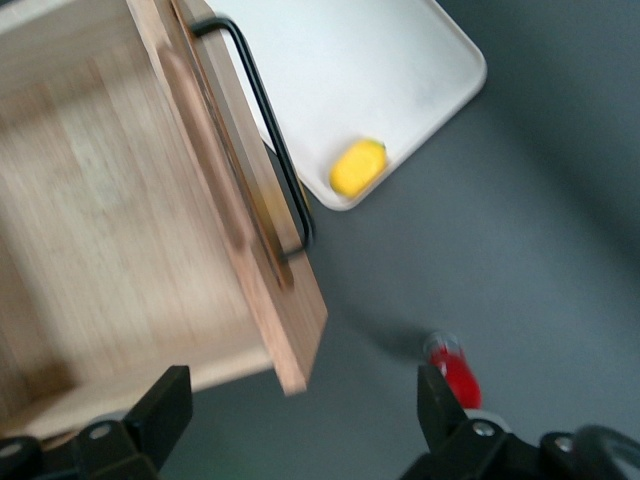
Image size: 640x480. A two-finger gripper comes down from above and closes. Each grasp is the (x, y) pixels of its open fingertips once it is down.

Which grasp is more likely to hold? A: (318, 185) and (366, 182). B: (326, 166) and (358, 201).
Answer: B

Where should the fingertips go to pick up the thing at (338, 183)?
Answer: [[339, 149], [378, 188]]

